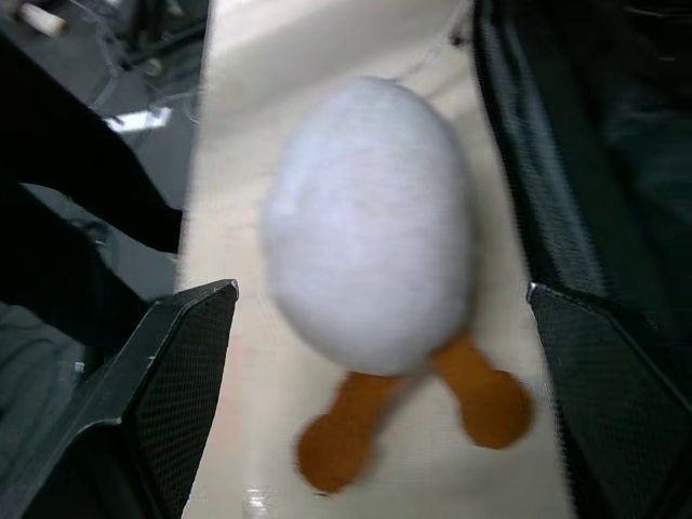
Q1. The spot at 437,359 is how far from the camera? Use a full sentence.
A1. The distance from the camera to the spot at 437,359 is 10.8cm.

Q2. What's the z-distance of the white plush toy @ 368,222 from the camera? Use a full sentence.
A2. The white plush toy @ 368,222 lies at roughly 10.4cm from the camera.

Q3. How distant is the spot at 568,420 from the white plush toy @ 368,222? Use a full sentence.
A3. In the real scene, the white plush toy @ 368,222 and the spot at 568,420 are separated by 5.9cm, point to point.

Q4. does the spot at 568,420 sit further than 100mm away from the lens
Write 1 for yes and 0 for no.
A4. 0

